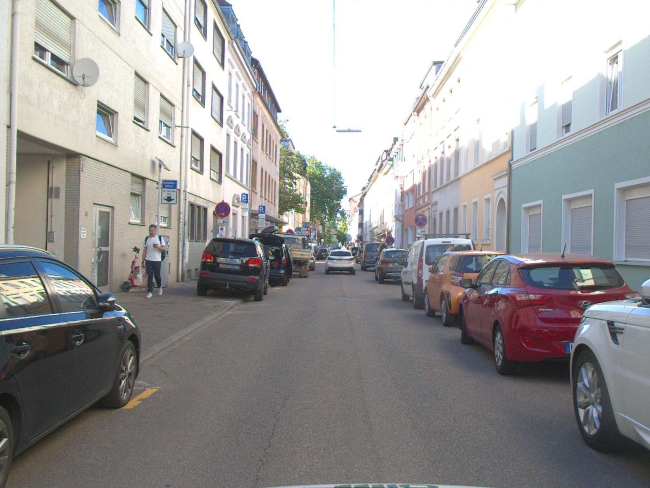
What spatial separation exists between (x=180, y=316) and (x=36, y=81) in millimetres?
5185

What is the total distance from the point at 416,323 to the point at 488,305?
4.60 meters

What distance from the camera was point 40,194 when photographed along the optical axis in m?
15.3

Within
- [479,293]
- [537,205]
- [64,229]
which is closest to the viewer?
[479,293]

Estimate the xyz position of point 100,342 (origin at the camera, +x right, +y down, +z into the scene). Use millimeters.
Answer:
(-1842, 772, 5473)

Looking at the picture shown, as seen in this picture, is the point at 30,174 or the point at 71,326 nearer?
the point at 71,326

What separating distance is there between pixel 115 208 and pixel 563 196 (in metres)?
12.0

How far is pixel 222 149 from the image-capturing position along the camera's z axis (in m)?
33.3

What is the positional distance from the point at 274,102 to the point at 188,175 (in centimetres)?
3432

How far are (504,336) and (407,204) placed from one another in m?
48.6

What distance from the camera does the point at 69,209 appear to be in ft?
50.1

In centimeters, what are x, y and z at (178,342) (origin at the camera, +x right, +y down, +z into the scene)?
(-236, 152, 1070)

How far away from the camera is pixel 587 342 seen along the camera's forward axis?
5262 millimetres

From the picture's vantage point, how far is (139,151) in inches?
768

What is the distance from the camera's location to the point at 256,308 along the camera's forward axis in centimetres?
1661

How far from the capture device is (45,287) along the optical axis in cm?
456

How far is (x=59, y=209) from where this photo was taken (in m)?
15.3

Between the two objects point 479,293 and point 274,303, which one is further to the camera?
point 274,303

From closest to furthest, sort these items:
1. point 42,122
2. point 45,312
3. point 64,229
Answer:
point 45,312
point 42,122
point 64,229

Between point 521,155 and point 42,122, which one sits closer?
point 42,122

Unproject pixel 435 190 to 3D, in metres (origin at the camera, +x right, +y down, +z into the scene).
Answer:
(6.78, -3.14, 39.83)

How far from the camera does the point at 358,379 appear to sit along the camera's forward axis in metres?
7.51

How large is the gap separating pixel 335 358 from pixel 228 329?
3783 mm
